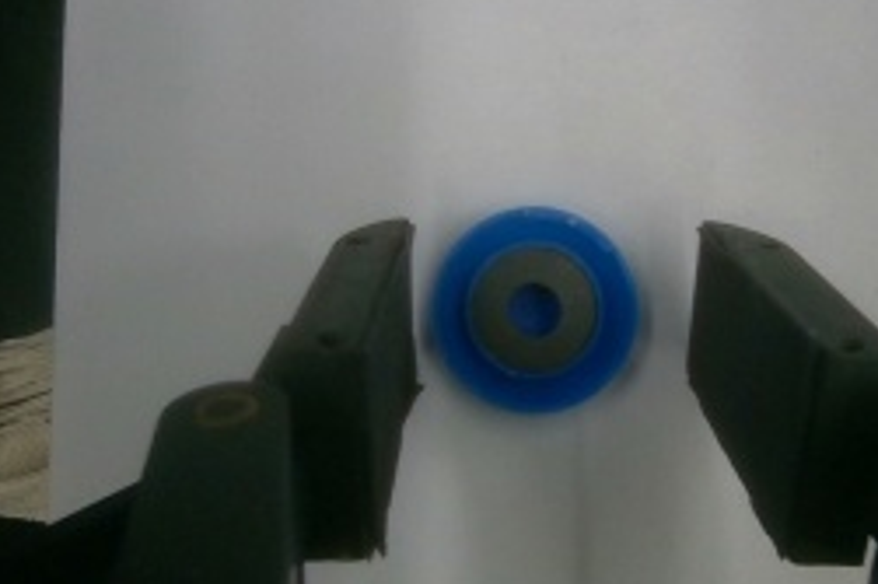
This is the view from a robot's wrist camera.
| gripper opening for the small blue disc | 30 mm |
